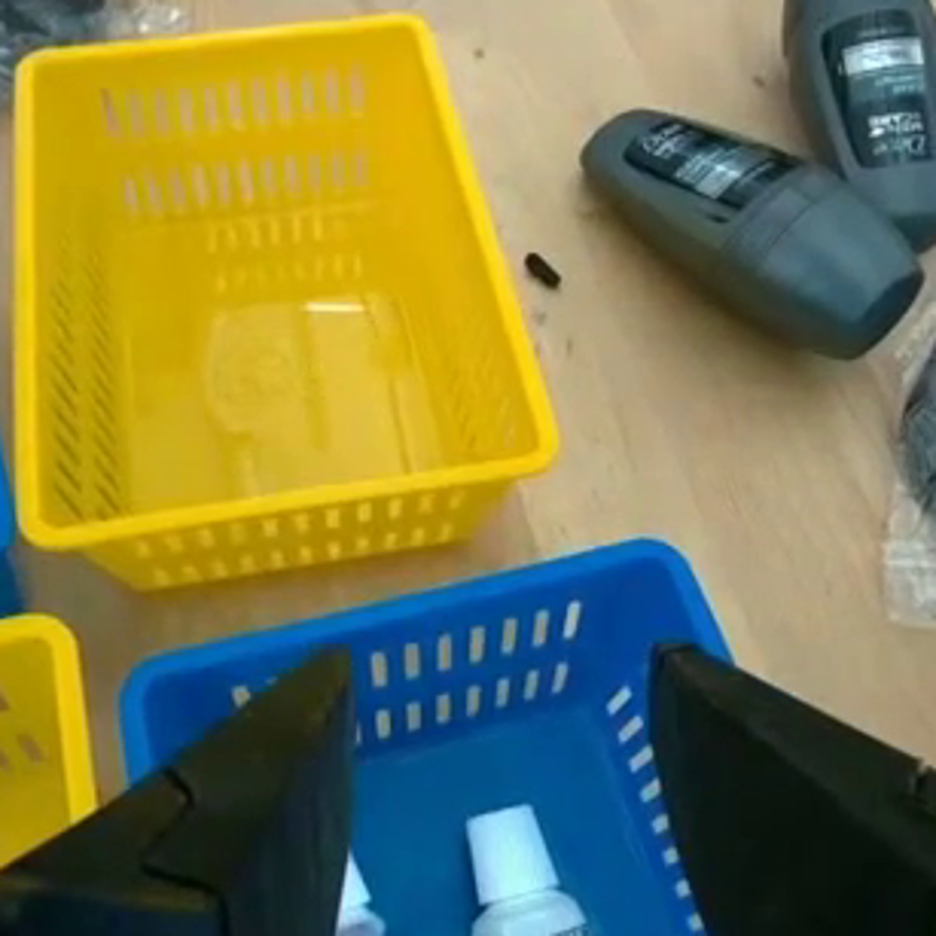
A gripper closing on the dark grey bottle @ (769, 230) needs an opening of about 4.2 cm.
